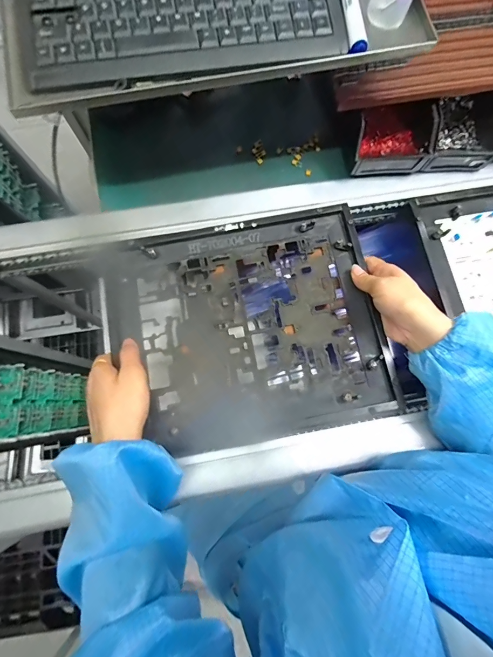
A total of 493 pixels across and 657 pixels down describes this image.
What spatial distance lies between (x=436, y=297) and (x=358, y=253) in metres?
0.121

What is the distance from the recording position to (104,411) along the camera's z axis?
30.4 centimetres

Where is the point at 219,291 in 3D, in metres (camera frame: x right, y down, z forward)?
(-0.035, -0.049, 0.411)

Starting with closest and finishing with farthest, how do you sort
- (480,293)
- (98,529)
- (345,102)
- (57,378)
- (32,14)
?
(98,529) → (32,14) → (345,102) → (480,293) → (57,378)

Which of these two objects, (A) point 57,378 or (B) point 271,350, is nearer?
(B) point 271,350

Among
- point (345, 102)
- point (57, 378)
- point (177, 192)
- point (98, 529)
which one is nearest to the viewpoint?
point (98, 529)

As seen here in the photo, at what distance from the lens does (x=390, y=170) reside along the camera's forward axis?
432 mm

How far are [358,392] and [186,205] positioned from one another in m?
0.346

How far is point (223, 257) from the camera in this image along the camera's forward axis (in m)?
0.420

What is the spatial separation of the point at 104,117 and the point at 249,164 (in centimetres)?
20.2

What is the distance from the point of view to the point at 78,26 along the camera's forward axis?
29.0 cm

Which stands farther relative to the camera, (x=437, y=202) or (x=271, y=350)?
(x=437, y=202)

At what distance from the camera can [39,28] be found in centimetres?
28.8

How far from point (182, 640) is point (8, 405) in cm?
47.8

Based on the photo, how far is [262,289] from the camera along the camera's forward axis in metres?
0.410

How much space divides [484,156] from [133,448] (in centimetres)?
55.5

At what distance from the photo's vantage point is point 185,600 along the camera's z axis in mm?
295

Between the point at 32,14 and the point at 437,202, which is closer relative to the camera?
the point at 32,14

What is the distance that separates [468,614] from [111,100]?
17.82 inches

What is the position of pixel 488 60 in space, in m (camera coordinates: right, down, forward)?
(0.294, -0.325, 0.384)

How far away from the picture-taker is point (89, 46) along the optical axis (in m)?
0.287

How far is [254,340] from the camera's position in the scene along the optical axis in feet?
1.303

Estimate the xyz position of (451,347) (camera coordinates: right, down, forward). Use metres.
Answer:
(0.204, 0.019, 0.316)
